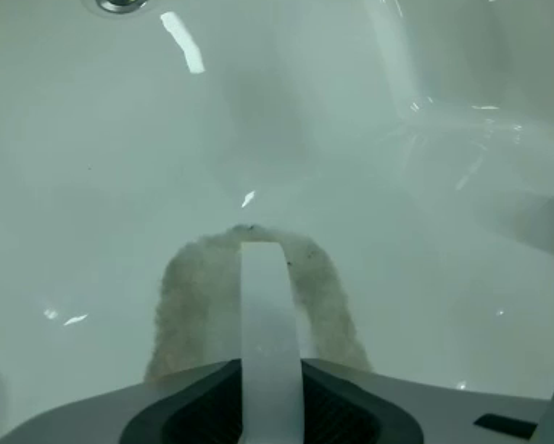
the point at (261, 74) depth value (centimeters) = 30
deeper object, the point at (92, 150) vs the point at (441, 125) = point at (441, 125)
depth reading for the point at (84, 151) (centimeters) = 20
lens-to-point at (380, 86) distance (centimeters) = 42
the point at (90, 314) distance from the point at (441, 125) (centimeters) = 75
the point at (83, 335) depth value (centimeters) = 19
